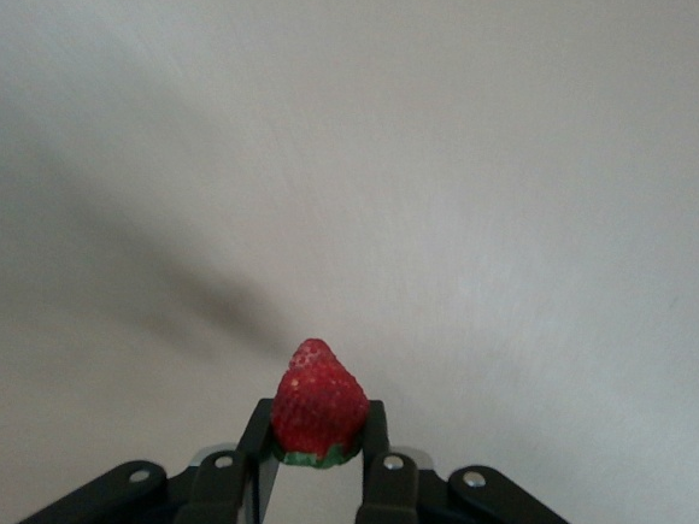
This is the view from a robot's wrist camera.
farthest of the strawberry seen at (x=317, y=402) and the point at (x=278, y=165) = The point at (x=278, y=165)
depth to the point at (x=129, y=230) = 20.2 centimeters
farther object (the point at (x=24, y=28) | the point at (x=571, y=331)) = The point at (x=571, y=331)
the point at (x=104, y=51) ↔ the strawberry seen at (x=317, y=402) distance = 16.7 centimeters
depth to the point at (x=104, y=51) = 19.1 centimeters
camera-to-point at (x=467, y=53) distance = 21.5 centimeters
3D distance between the point at (x=278, y=165) and the point at (x=24, y=28) = 11.2 centimeters
the point at (x=385, y=278) camera distance = 22.4 centimeters
